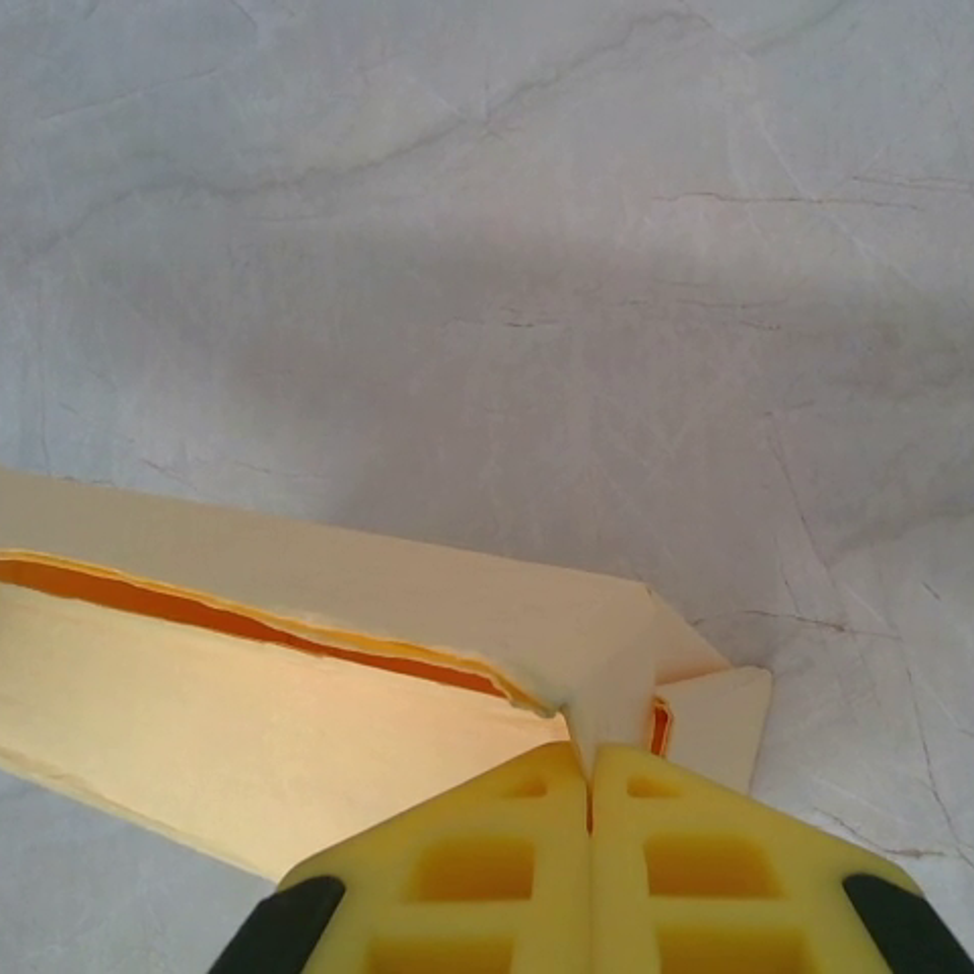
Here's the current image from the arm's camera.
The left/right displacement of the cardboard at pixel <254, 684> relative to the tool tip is 2 inches left.
